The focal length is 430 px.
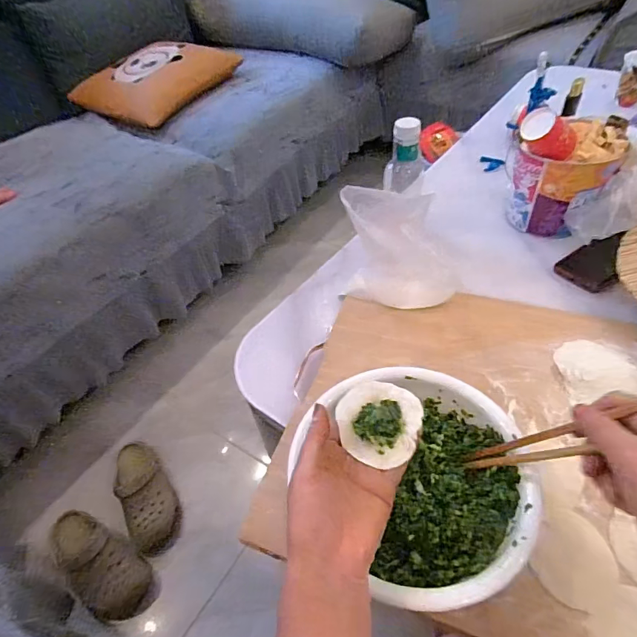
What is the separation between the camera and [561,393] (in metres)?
0.52

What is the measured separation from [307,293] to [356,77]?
1284 millimetres

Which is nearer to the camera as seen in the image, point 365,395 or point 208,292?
point 365,395

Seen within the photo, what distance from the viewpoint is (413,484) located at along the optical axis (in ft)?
1.29

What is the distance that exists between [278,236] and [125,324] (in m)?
0.63

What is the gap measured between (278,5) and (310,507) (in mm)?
1853

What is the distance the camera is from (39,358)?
103.7 cm

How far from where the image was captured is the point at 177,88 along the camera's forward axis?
142.8cm

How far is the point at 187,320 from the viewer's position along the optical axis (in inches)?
53.61

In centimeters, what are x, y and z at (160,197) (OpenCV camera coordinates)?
(-43.5, -33.4, 117.8)

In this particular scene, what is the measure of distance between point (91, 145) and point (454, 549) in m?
1.46

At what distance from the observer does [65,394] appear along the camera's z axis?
3.685ft

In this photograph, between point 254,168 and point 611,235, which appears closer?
point 611,235

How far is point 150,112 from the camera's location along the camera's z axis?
138.5 centimetres

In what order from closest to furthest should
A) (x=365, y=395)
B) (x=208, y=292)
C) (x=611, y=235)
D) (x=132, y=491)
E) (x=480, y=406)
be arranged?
(x=365, y=395) < (x=480, y=406) < (x=611, y=235) < (x=132, y=491) < (x=208, y=292)

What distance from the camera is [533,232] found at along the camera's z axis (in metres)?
0.76

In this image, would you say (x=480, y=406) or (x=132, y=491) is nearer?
(x=480, y=406)

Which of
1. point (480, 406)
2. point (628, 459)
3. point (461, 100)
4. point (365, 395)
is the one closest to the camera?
point (628, 459)

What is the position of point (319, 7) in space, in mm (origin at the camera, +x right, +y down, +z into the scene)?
(3, -1133, 1555)

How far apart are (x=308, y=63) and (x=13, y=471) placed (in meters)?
1.62

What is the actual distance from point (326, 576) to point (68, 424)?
3.640ft

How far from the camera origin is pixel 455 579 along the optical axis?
1.129 feet

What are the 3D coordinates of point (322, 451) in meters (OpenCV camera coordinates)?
(0.003, 0.100, 0.322)
